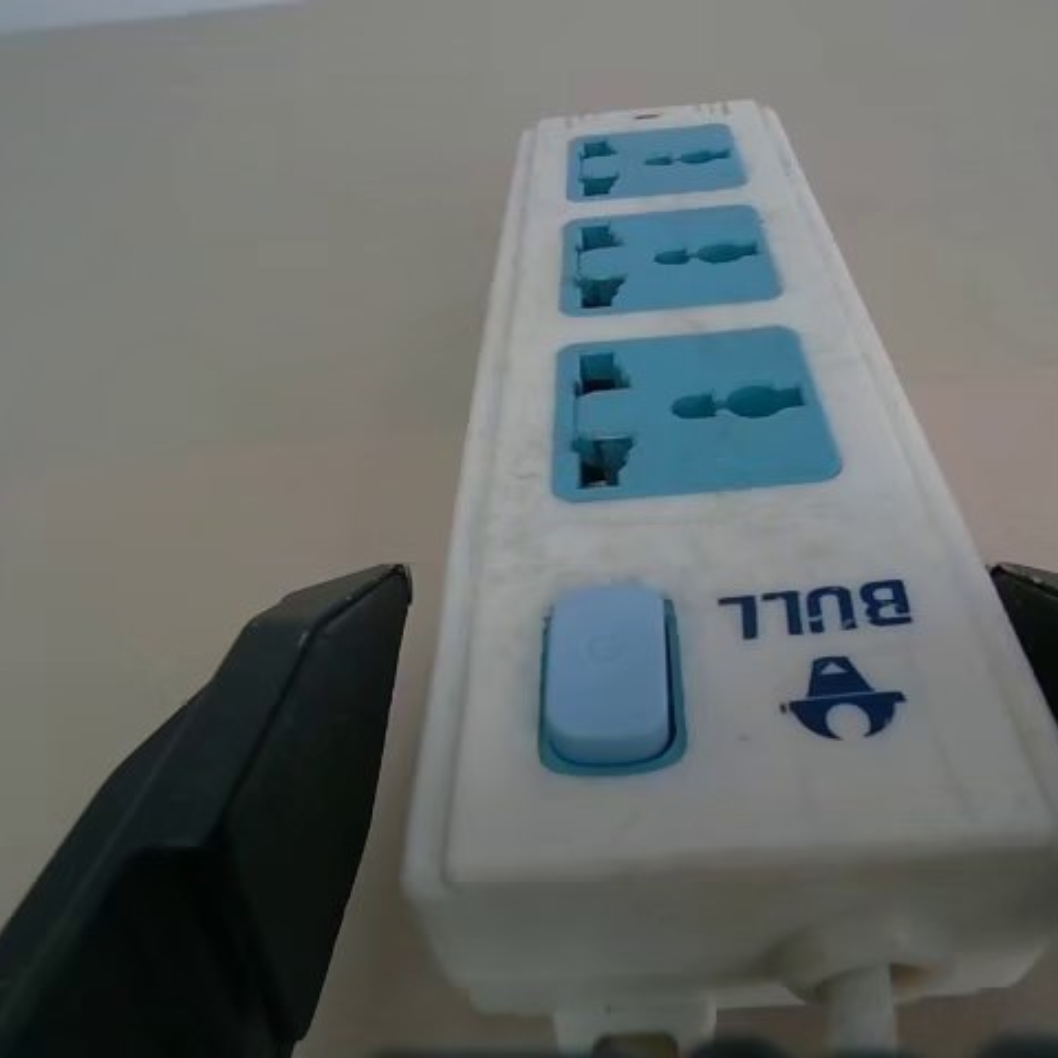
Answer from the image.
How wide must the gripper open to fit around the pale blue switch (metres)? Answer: 0.011
